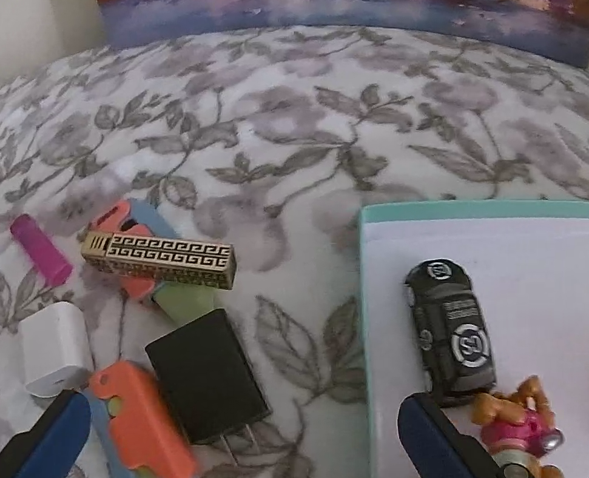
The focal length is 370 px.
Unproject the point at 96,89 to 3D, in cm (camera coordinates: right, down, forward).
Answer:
(-20.8, -17.1, 34.3)

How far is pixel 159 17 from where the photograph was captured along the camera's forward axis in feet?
1.185

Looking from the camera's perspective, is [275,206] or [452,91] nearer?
[275,206]

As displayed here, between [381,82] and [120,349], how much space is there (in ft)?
0.926

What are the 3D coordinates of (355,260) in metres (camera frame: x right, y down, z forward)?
(0.034, 0.011, 0.205)

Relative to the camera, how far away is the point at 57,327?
167 mm

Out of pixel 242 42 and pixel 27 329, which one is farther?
pixel 242 42

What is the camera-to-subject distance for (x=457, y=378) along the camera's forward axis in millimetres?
140

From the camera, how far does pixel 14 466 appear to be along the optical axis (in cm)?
5.3

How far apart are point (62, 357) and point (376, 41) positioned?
1.238 feet

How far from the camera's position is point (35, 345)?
161 mm

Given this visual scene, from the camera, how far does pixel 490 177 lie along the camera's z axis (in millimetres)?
230

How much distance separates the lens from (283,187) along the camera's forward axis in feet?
0.773

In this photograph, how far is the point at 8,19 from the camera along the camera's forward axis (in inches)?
15.05

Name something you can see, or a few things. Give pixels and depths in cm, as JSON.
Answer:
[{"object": "teal tray", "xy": [365, 330], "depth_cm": 15.2}, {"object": "black toy car", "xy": [450, 330], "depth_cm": 14.8}, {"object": "black charger", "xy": [208, 385], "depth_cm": 14.7}, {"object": "orange-and-blue case", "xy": [142, 430], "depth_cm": 14.2}, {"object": "gold patterned lighter", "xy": [159, 258], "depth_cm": 17.1}, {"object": "white charger", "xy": [53, 357], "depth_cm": 15.7}]

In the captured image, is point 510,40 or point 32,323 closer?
point 32,323

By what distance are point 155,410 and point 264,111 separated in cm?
22.5
